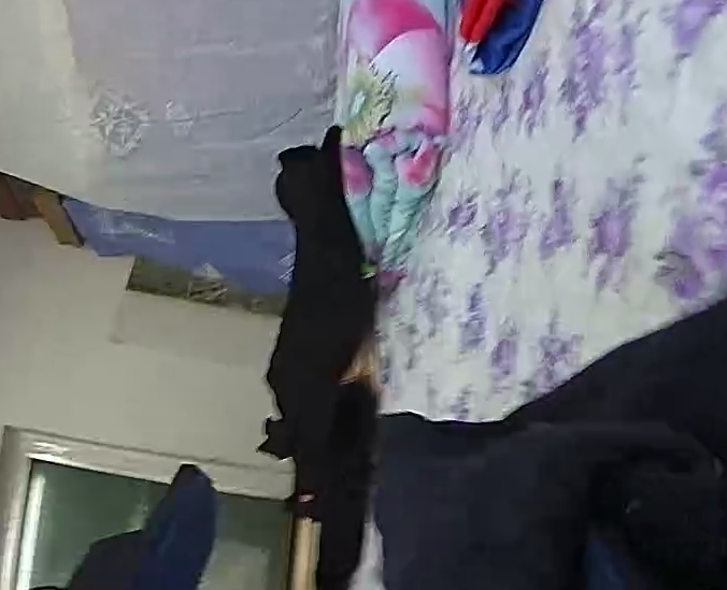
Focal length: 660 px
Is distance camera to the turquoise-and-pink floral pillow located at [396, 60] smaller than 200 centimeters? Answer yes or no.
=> yes
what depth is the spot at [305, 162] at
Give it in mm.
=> 825 millimeters
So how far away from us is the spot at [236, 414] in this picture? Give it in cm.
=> 210.7 centimeters
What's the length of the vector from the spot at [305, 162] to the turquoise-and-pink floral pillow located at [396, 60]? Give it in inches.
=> 8.9 inches
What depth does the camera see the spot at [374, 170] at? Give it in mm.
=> 713 millimeters
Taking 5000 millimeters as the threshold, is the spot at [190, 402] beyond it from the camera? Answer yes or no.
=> no
